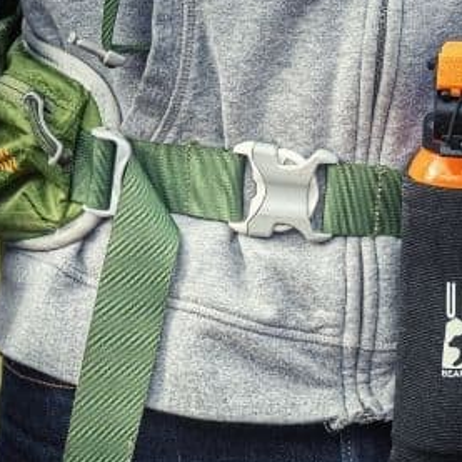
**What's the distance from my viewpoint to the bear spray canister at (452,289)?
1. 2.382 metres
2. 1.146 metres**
2

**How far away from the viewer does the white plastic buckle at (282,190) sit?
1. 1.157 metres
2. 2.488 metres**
1

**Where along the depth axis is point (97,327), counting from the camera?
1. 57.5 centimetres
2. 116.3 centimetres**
2

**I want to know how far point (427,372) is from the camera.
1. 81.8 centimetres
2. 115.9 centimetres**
2

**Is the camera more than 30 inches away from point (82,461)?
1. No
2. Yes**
2

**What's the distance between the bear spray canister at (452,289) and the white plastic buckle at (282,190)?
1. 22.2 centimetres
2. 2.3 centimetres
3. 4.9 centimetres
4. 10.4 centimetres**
4

